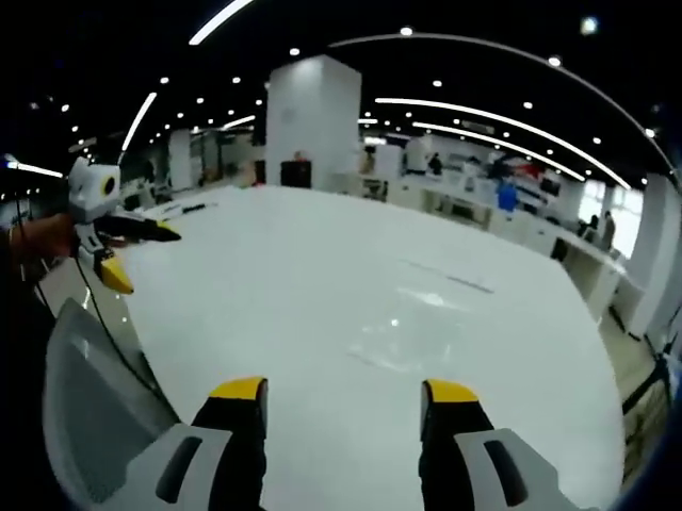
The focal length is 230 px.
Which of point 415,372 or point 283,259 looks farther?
point 283,259

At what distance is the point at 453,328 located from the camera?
0.365 meters

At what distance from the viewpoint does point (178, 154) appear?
143.10 inches

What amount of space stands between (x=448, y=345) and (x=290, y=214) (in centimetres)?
76.3

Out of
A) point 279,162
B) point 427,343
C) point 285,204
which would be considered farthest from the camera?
point 279,162

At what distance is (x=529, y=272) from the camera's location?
1.987 ft

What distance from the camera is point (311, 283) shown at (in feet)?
1.509

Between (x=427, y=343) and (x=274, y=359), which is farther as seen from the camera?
(x=427, y=343)

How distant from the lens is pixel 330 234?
0.709m

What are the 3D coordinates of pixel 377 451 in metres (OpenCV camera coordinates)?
(0.038, 0.196, 0.184)

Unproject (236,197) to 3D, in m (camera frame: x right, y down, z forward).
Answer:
(-0.634, -0.441, 1.186)

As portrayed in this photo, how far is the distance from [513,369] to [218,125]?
6.040 meters

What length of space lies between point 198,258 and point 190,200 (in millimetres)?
971

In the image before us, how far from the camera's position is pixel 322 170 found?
100.03 inches

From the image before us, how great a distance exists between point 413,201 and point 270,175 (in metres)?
1.911

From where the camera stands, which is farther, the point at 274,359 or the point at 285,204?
the point at 285,204

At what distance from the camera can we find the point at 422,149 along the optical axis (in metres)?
3.674

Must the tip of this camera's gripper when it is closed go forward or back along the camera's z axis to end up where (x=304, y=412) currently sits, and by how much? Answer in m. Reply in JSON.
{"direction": "forward", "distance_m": 0.096}

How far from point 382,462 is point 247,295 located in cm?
36.3

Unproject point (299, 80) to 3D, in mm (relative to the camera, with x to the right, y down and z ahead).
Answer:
(-527, -2374, 2006)

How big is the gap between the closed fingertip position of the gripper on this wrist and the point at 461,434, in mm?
80

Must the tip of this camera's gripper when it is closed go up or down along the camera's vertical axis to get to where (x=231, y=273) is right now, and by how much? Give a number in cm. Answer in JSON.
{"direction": "up", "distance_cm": 5.1}

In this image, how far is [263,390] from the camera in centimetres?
9.1

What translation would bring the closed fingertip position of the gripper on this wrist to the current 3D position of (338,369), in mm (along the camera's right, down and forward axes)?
(-17, 78, 156)

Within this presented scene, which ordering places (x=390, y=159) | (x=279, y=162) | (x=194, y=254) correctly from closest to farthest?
(x=194, y=254), (x=390, y=159), (x=279, y=162)

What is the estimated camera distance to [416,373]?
11.10 inches

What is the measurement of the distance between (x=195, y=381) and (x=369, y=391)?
0.767 ft
